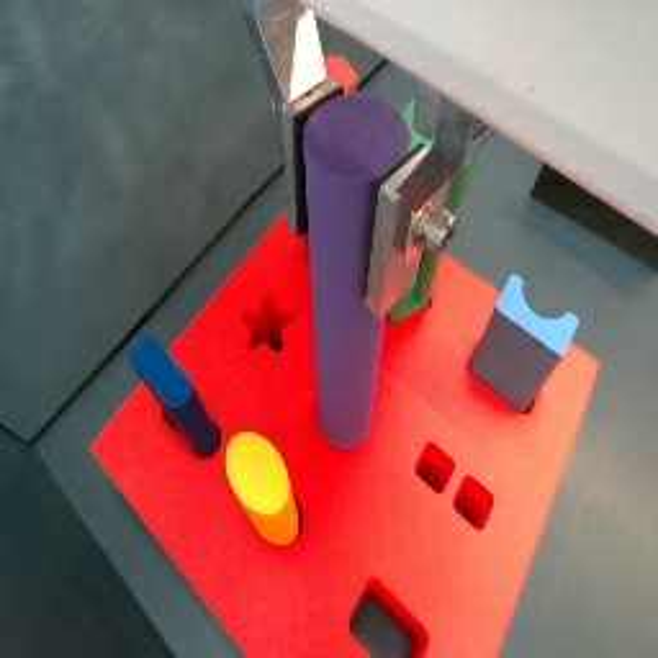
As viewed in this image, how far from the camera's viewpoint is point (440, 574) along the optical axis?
0.210 m

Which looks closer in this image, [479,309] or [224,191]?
[479,309]

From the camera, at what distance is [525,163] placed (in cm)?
40.8

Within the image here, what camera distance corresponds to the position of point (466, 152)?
0.344ft

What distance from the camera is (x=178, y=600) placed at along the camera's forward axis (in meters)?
0.253

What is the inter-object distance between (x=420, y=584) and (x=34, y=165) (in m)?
0.333

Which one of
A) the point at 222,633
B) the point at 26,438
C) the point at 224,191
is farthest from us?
the point at 224,191

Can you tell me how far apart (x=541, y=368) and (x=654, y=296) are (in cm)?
20.6

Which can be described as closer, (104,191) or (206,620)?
(206,620)

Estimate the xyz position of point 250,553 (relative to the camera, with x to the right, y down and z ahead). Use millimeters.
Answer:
(-38, 90, 217)

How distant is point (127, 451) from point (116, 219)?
15.5cm

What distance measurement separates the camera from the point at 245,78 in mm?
380

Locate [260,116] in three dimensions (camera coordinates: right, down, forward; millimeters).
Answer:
(-59, -157, 391)

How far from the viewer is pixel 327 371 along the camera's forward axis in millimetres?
190

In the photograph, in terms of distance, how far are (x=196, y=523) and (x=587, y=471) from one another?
0.861 feet

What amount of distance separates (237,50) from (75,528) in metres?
0.326

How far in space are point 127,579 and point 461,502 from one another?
0.219m

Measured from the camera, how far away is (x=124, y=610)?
0.240m

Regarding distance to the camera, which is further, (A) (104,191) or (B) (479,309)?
(A) (104,191)

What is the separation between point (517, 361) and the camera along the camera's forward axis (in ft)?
0.741

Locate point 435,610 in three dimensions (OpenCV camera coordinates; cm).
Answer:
(5.8, 10.6, 20.3)

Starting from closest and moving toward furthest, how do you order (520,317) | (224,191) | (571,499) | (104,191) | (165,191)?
(520,317)
(571,499)
(104,191)
(165,191)
(224,191)

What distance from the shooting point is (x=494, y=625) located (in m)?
0.200
